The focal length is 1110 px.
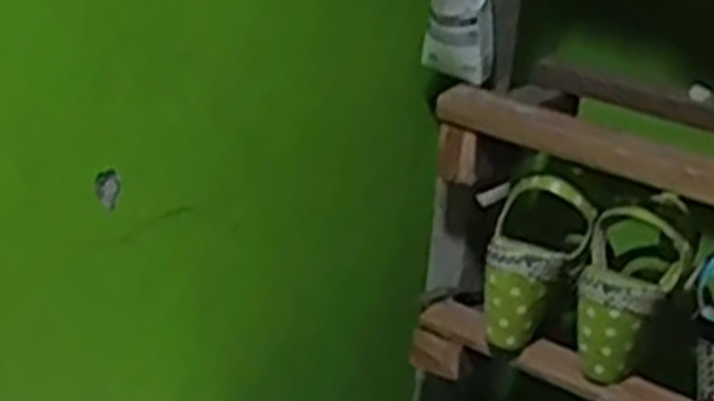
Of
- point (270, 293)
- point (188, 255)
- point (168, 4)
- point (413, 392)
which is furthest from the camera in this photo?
point (413, 392)

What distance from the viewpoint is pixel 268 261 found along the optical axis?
3.099 ft

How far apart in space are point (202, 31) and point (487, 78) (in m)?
0.258

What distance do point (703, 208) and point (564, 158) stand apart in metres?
0.114

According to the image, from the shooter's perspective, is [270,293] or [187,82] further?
[270,293]

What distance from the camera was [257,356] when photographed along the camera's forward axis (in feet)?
3.182

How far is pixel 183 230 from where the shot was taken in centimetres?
84.3

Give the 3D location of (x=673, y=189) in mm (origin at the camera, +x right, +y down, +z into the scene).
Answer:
(232, -8, 805)

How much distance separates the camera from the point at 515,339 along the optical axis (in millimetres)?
912

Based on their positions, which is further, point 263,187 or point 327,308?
point 327,308

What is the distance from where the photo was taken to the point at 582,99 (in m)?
1.046

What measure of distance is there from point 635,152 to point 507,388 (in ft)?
1.663

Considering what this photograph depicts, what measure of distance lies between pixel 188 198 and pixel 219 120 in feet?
0.210

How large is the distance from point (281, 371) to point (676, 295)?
35.5 cm

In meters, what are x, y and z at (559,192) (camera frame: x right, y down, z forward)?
(0.165, -0.006, 0.900)

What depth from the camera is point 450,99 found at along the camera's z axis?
91.7cm

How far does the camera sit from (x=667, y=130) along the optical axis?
3.184 ft

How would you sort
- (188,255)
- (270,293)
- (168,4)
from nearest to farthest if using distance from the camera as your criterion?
(168,4), (188,255), (270,293)

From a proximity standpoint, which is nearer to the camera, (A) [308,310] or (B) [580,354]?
(B) [580,354]

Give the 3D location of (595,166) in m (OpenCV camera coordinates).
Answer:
(0.182, -0.026, 0.843)

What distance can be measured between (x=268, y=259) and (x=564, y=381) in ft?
0.873

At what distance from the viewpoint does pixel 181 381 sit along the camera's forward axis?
2.920 ft

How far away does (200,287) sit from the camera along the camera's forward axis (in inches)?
34.95
